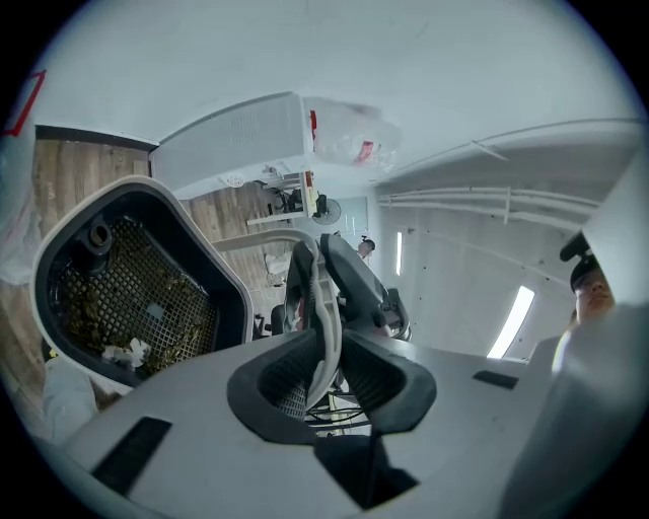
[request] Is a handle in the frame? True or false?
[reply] True
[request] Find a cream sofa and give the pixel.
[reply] I can't find the cream sofa in this picture.
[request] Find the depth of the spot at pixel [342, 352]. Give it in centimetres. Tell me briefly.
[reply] Close to 9.9 cm.
